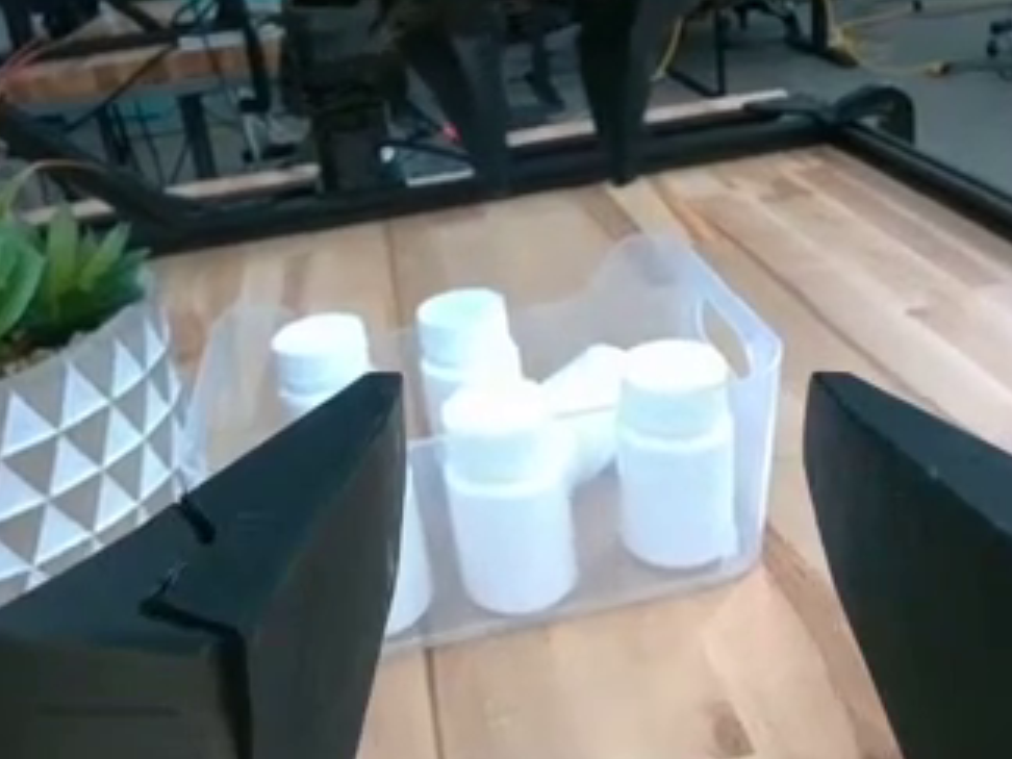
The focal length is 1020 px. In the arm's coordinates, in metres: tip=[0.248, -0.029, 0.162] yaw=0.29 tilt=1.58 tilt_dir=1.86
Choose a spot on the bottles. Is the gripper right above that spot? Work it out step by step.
Bottles: pixel (679, 448)
Spot straight below the gripper: below the picture
Offset right in the picture ≈ 0.017 m
Offset up in the picture ≈ 0.180 m
Picture right, in the arm's axes = (cos(yaw), sin(yaw)) = (cos(0.29), sin(0.29)) = (0.958, 0.286)
Picture up, in the arm's axes = (-sin(yaw), cos(yaw)) = (-0.286, 0.958)
Move = offset right × picture right + offset up × picture up = 0.017 × (0.958, 0.286) + 0.180 × (-0.286, 0.958) = (-0.035, 0.177) m
Goal = tip + move = (0.248, -0.029) + (-0.035, 0.177) = (0.213, 0.148) m
Distance to move = √((-0.035)² + 0.177²) = 0.180 m
Lined up (within 0.02 m)? 0.180 ≥ 0.02, so no
